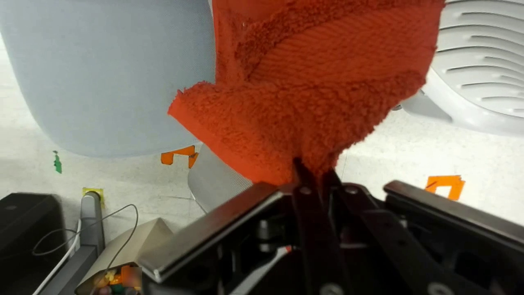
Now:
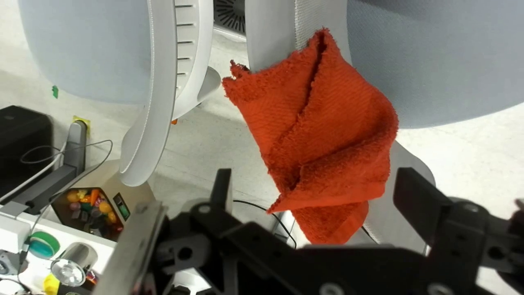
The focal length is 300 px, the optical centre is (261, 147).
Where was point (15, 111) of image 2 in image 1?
[17, 199]
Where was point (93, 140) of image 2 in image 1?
[110, 210]
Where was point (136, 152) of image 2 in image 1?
hidden
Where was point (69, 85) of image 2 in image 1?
[87, 148]
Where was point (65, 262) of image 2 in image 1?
out of view
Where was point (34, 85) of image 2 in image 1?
[33, 165]
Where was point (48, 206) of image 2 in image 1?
out of view
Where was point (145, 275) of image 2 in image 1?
on the gripper
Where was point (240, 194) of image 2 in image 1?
hidden
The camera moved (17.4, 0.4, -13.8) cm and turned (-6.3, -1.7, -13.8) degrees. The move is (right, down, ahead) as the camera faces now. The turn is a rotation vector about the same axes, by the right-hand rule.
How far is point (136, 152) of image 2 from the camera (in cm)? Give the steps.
Same point in image 1: hidden, so can't triangulate
Depth ≈ 41.7 cm
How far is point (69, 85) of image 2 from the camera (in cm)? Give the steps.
Same point in image 1: (87, 148)
Lens distortion: small
Without the rotation = (87, 148) rotated by (6.3, 1.7, 13.8) degrees = (105, 75)
Shift in x = 105 − 69 = 36 px
Pixels from centre = 105 − 261 = -156 px
Depth = (focal length × move right − pixels from centre × move ahead) / shift = (300 × 17.4 − (-156) × (-13.8)) / 36 = (5220 − 2152.8) / 36 = 3067.2 / 36 = 85.2 cm
